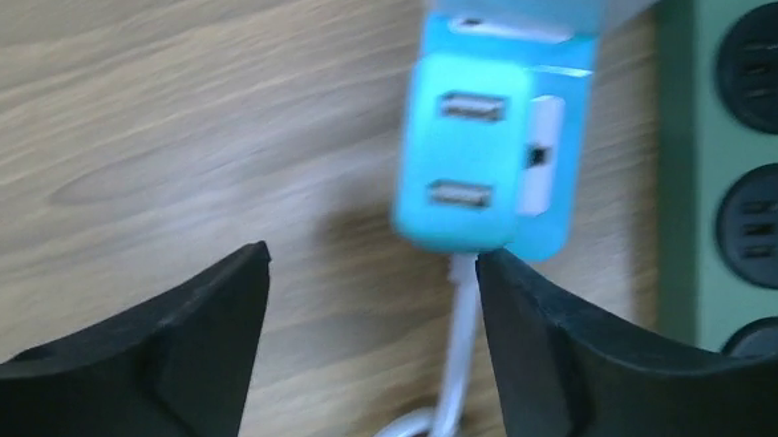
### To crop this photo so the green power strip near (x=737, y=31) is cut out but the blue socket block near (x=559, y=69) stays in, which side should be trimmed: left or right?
Right.

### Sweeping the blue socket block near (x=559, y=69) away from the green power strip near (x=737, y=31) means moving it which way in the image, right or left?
Left.

